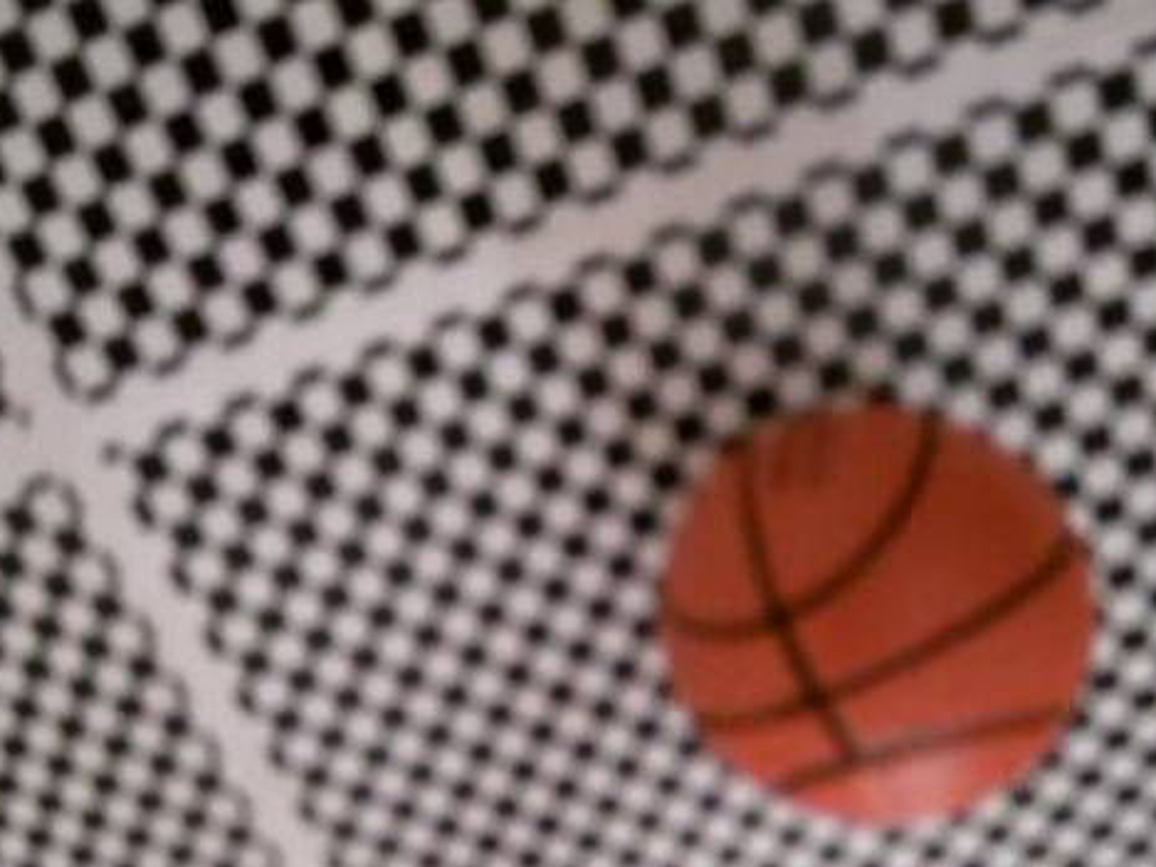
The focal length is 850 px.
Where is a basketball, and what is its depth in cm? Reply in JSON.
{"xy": [873, 616], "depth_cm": 9.6}
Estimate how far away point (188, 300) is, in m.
0.138
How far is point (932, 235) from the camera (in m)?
0.136
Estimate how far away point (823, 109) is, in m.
0.131
